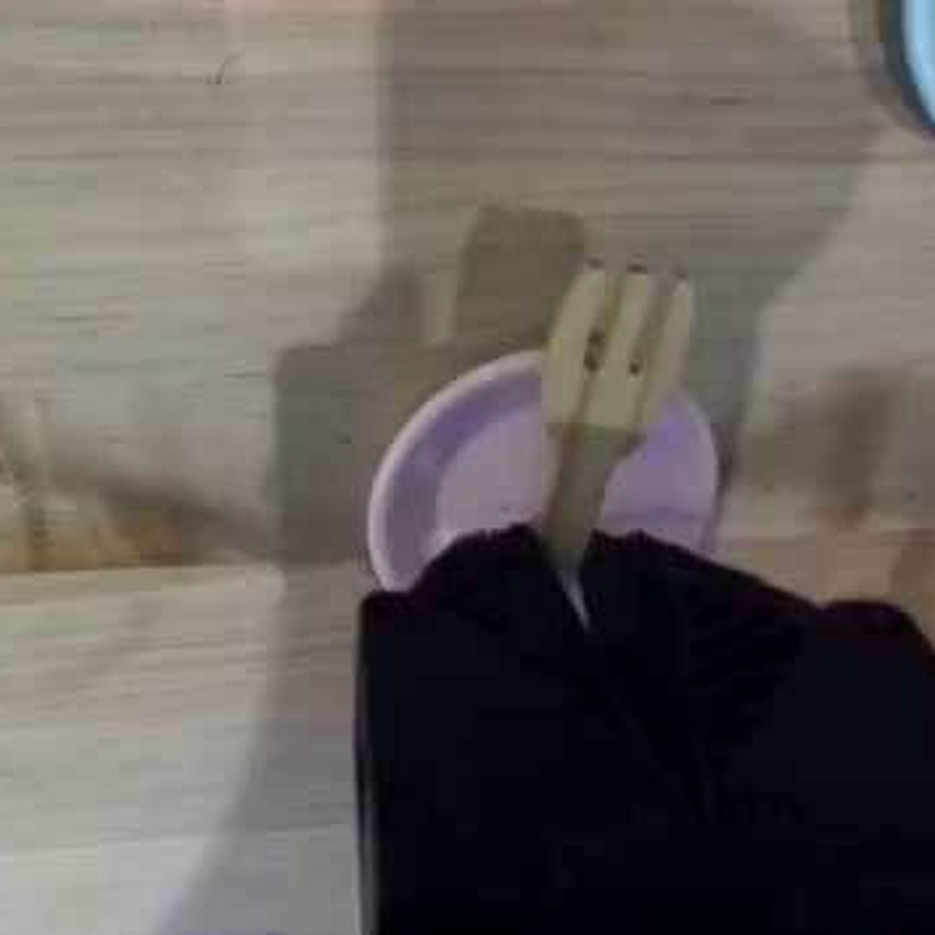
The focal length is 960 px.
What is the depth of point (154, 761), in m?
0.253
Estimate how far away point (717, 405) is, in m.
0.220
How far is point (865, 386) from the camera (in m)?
0.222
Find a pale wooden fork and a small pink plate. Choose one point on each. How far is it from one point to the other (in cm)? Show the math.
Pale wooden fork: pixel (619, 342), depth ≈ 19.2 cm
Small pink plate: pixel (466, 466), depth ≈ 21.3 cm
Gap across the image ≈ 3.7 cm
Depth gap = 21.3 - 19.2 = 2.1 cm
Distance = √(gap across the image² + depth gap²) = √(3.7² + 2.1²) = 4.3 cm
